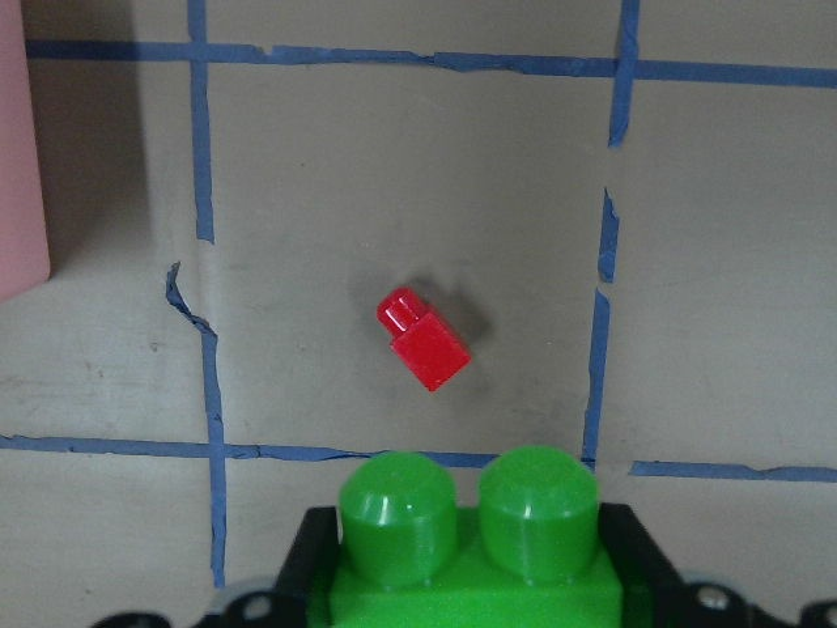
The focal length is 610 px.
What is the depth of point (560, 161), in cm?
34.9
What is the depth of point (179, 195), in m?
0.35
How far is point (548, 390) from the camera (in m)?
0.38
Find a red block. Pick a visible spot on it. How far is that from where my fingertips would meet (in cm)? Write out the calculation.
Where the fingertips would meet: pixel (465, 533), depth ≈ 16.0 cm
Red block: pixel (425, 343), depth ≈ 34.3 cm
Ahead = object depth - fingertip depth = 34.3 - 16.0 = 18.3 cm
Right of the fingertips ≈ -0.9 cm
Down from the fingertips ≈ -4.1 cm
Distance = √(ahead² + right² + down²) = √(18.3² + (-0.9)² + (-4.1)²) = 18.8 cm
